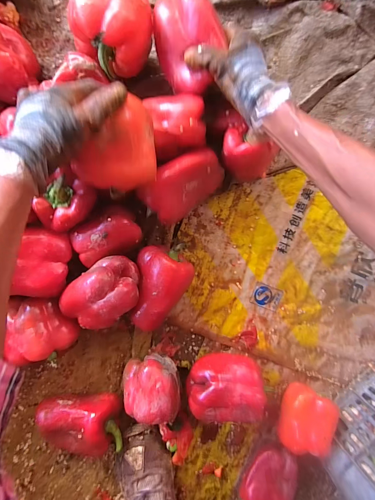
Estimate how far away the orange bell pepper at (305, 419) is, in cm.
46.2
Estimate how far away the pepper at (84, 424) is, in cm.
43.3
